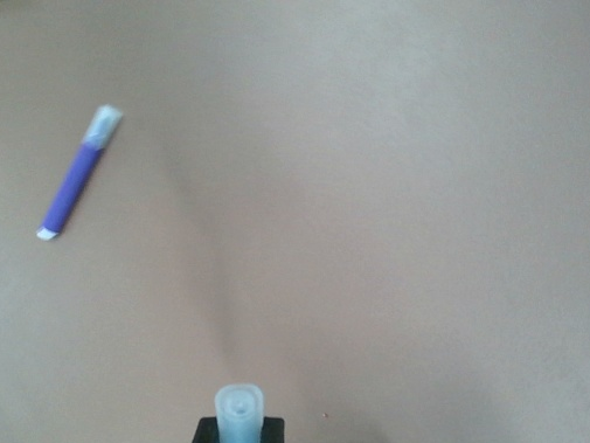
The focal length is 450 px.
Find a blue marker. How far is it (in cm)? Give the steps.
Location: (105, 119)
Edges: (45, 239), (112, 107)
Size in the image = sqrt((112 - 45)**2 + (239 - 107)**2) = 148 px
Physical size ~ 13.4 cm
Depth = focal length * physical size / size in the image = 450 * 13.4 / 148 = 40.7 cm
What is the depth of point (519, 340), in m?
0.311
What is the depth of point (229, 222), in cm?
36.5
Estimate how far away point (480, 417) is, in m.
0.324
